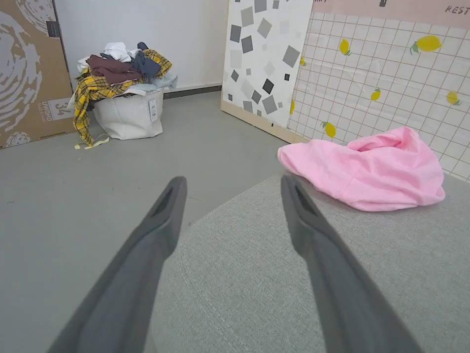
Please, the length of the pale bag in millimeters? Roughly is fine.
328 mm
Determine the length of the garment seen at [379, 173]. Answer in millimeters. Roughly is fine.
186 mm
